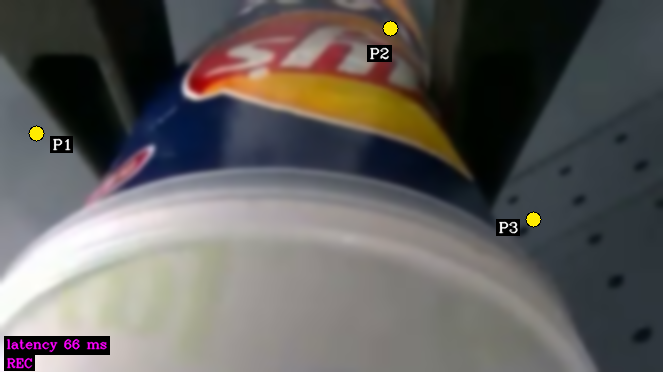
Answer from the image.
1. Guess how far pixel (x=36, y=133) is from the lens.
about 281 mm
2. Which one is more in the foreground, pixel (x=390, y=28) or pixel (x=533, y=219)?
pixel (x=390, y=28)
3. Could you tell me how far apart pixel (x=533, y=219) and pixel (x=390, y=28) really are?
about 182 mm
